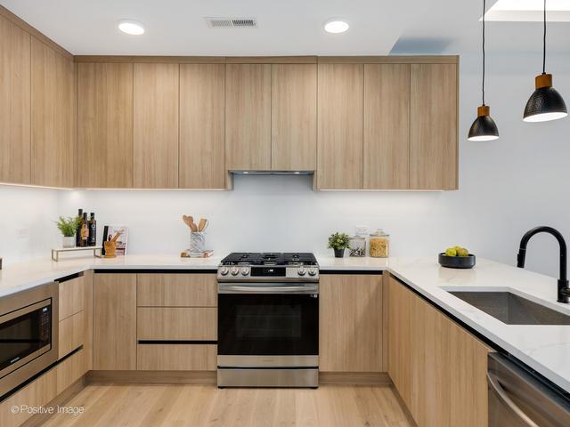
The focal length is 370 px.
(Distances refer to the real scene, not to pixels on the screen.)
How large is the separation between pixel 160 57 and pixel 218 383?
2568 millimetres

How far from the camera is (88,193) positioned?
10.7ft

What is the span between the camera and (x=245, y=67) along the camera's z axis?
2936 mm

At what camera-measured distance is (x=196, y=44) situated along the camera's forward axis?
2.72 m

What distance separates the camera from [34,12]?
2.28 m

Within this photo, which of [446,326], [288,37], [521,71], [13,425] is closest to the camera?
[446,326]

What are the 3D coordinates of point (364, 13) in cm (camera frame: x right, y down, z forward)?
(50, -125, 229)

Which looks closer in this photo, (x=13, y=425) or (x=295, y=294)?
(x=13, y=425)

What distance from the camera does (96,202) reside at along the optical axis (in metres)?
3.27

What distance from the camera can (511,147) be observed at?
126 inches

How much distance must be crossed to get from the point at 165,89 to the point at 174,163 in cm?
60

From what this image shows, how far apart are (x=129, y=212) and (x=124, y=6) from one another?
66.3 inches

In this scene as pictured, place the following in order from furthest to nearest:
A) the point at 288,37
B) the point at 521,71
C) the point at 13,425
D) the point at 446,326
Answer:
the point at 521,71, the point at 288,37, the point at 13,425, the point at 446,326

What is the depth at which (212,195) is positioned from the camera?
3.27 metres

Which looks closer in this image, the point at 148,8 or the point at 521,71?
the point at 148,8

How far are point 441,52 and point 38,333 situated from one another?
366 cm

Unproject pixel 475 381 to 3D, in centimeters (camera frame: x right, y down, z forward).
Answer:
(72, 63, 138)

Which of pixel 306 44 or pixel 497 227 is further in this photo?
pixel 497 227

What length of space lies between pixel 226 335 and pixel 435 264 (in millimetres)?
1632

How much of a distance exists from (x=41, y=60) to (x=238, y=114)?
4.64ft

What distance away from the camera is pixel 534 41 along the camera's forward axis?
2957 mm

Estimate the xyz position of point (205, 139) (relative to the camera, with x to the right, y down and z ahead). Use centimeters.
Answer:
(-64, -60, 294)

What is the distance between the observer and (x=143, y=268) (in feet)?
8.80
